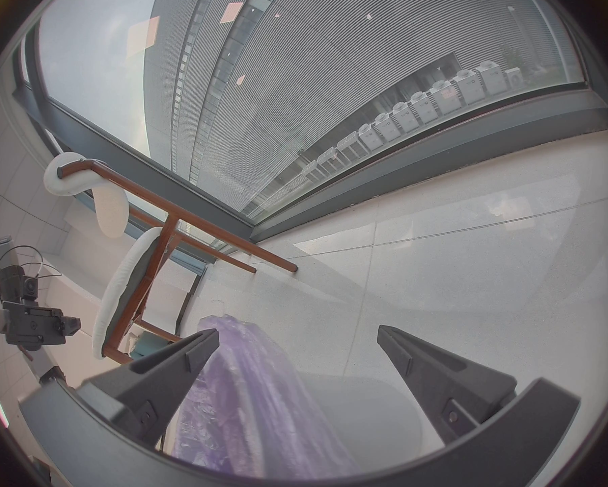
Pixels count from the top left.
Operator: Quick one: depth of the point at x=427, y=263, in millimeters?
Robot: about 244 mm
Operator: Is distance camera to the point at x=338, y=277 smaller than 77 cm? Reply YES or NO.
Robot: YES
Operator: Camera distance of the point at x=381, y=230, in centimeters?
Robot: about 35.0 cm
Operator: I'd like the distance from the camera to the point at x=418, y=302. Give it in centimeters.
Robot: about 22.8 cm
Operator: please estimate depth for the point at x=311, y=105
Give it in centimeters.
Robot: about 34.0 cm
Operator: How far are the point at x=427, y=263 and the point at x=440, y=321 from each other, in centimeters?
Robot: about 9.2 cm
